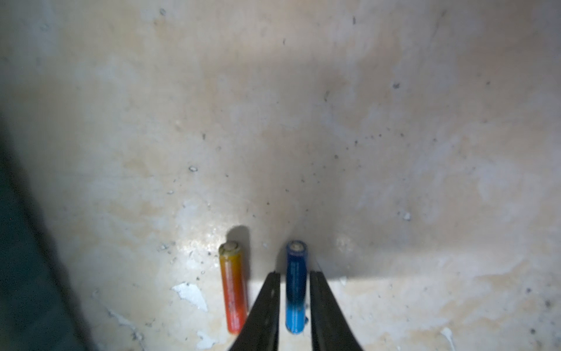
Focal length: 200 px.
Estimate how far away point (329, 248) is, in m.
0.096
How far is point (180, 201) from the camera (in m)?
0.088
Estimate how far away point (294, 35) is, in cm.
7.5
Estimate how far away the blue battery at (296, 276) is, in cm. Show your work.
Physical span ≈ 4.4 cm
Endpoints: (296, 334), (297, 240)
Span in pixels = √((297 − 296)² + (334 − 240)²) = 94 px
Depth = focal length × physical span / span in pixels = 200 × 4.4 / 94 = 9.4 cm
